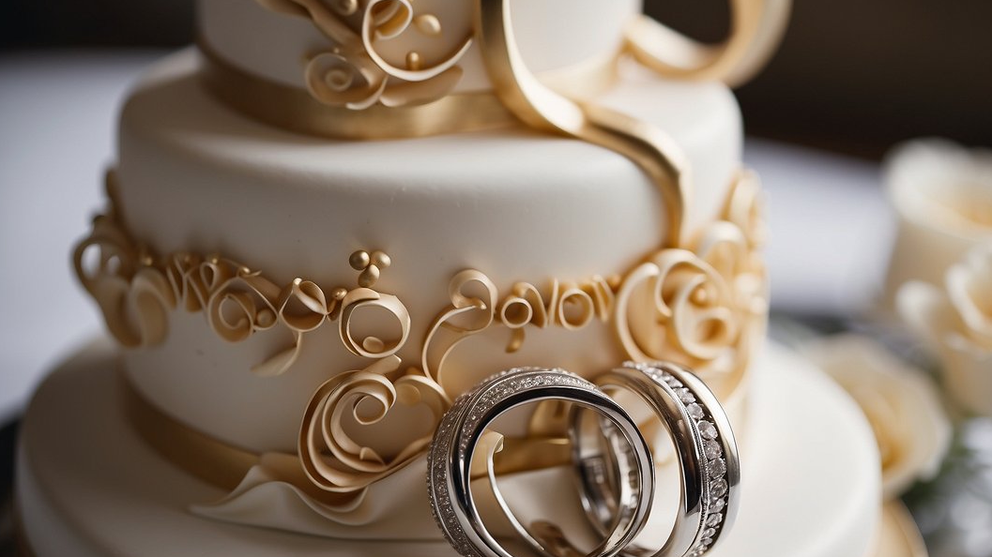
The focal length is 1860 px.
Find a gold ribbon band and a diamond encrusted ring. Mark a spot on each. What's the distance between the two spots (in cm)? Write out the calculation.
Gold ribbon band: at (383, 116), depth: about 23.4 cm
Diamond encrusted ring: at (536, 534), depth: about 23.8 cm
Offset in the image plane: about 5.7 cm
Depth offset = 23.8 - 23.4 = 0.4 cm
Straight-line distance = sqrt(offset in the image plane^2 + depth offset^2) = sqrt(5.7^2 + 0.4^2) = 5.7 cm
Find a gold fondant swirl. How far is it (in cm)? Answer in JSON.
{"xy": [354, 429], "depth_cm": 23.3}
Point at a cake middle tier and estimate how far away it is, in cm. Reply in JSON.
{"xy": [409, 259], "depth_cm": 22.8}
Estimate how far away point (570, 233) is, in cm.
23.2
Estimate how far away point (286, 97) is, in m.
0.237
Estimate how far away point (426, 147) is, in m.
0.233
